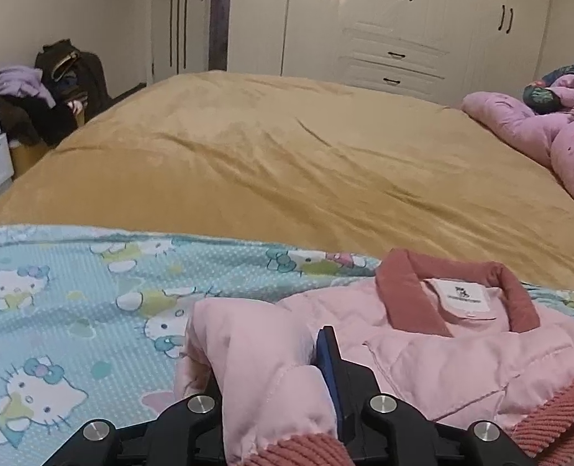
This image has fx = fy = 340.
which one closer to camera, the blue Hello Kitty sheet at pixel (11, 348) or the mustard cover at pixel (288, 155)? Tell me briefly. I'd say the blue Hello Kitty sheet.
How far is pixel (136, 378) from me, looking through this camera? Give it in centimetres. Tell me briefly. The camera is 28.0 cm from pixel (136, 378).
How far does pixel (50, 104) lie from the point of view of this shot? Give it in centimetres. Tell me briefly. Somewhere near 118.0 cm.
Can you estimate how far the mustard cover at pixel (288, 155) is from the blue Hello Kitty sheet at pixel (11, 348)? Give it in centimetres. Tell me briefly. That's roughly 60.0 cm.
